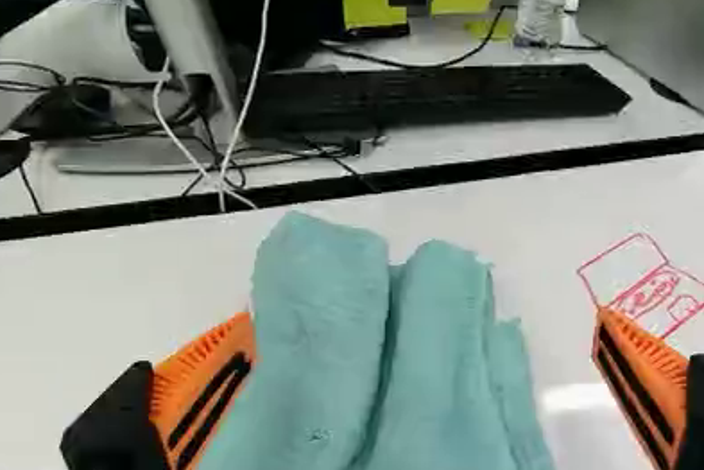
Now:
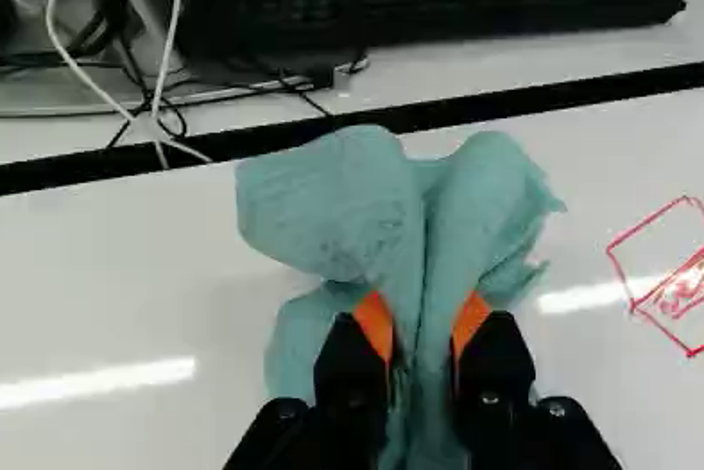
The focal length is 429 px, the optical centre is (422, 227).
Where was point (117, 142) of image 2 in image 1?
[190, 192]
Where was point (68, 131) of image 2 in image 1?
[150, 183]
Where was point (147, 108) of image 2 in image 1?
[217, 167]
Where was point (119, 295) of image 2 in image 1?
[187, 299]
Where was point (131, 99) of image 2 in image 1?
[205, 161]
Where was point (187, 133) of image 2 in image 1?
[245, 186]
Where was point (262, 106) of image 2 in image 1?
[304, 167]
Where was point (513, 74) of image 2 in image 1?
[499, 147]
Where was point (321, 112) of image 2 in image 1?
[349, 171]
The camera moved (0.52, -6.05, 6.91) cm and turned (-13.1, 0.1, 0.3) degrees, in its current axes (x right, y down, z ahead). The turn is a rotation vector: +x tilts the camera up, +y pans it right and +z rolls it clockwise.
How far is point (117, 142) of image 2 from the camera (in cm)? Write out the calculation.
Match in image 1: (190, 192)
Lens distortion: small
Without the rotation = (190, 192) rotated by (13.1, -0.1, -0.3) degrees = (178, 91)
Disparity in x = 178 − 117 = 61 px
Pixels from centre = 178 − 422 = -244 px
Depth = (focal length × move right − pixels from centre × move ahead) ÷ disparity = (429 × 0.52 − (-244) × 6.91) ÷ 61 = (223.08 − (-1686.04)) ÷ 61 = 1909.12 ÷ 61 = 31.3 cm
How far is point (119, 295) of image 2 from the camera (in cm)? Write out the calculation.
Match in image 1: (187, 299)
Lens distortion: small
Without the rotation = (187, 299) rotated by (13.1, -0.1, -0.3) degrees = (189, 201)
Disparity in y = 201 − 295 = -94 px
Pixels from centre = 201 − 227 = -26 px
Depth = (focal length × move down − pixels from centre × move ahead) ÷ disparity = (429 × (-6.05) − (-26) × 6.91) ÷ (-94) = (-2595.45 − (-179.66)) ÷ (-94) = -2415.79 ÷ (-94) = 25.7 cm
